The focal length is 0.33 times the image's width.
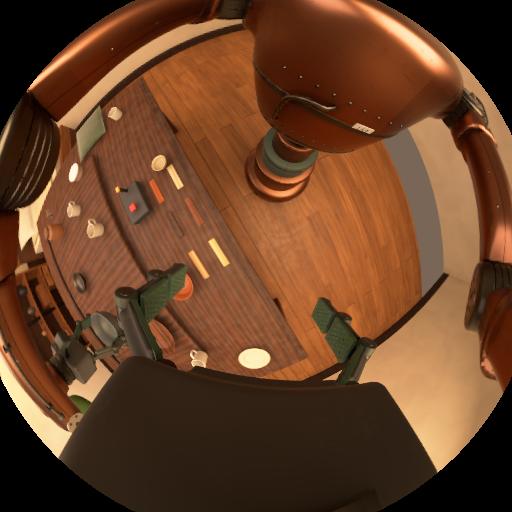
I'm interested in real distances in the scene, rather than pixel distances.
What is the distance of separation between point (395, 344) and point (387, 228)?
1.512 meters

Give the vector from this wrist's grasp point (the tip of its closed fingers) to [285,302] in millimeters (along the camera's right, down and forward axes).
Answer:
(291, 415, 1438)

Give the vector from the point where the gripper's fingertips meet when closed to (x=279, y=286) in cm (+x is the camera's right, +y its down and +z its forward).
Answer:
(22.3, 24.7, 139.8)

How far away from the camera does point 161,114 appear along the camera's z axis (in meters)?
0.561

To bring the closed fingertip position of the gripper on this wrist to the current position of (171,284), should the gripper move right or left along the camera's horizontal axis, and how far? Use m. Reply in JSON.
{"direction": "left", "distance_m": 0.066}

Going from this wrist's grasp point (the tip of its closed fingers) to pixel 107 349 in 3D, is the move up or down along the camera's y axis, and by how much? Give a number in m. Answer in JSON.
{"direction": "down", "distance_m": 0.161}

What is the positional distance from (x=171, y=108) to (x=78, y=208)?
4.484 ft

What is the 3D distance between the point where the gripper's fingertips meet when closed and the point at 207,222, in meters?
0.598

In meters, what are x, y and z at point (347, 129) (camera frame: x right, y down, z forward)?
(0.182, -0.252, 0.239)

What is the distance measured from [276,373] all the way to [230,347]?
148.5 centimetres

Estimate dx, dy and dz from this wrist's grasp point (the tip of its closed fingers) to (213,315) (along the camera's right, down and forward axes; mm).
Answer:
(-208, 259, 631)

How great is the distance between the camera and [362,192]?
4.531ft

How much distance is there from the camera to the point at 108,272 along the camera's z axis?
2.260ft

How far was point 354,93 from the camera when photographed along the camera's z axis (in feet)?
0.457

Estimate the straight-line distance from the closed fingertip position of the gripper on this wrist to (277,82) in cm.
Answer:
35.7

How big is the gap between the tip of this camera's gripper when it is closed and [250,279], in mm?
597

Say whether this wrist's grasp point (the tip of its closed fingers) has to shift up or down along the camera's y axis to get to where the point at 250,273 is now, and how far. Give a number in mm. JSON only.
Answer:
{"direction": "down", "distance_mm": 40}

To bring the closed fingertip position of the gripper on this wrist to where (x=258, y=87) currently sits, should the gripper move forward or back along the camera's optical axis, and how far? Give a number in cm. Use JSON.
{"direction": "forward", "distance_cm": 8.9}

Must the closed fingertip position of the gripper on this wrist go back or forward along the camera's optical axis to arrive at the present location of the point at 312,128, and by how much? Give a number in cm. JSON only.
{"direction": "forward", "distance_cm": 12.4}

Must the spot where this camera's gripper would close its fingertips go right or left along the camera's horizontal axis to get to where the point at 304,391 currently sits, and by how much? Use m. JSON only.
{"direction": "right", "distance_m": 0.018}
